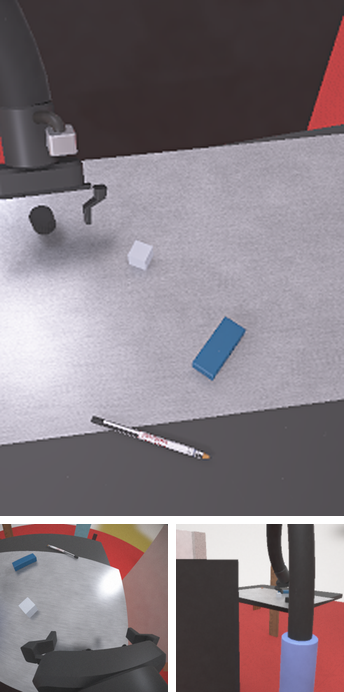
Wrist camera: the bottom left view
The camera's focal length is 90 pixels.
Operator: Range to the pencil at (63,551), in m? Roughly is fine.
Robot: That's 0.25 m.
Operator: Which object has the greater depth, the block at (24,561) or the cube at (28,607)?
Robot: The block, I'd say.
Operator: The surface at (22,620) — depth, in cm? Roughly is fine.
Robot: Roughly 14 cm from the viewpoint.
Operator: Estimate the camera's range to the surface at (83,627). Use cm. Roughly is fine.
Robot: Somewhere near 17 cm.
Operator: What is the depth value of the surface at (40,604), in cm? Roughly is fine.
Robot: It's roughly 17 cm from the lens.
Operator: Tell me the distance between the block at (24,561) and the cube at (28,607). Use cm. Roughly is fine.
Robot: ~15 cm
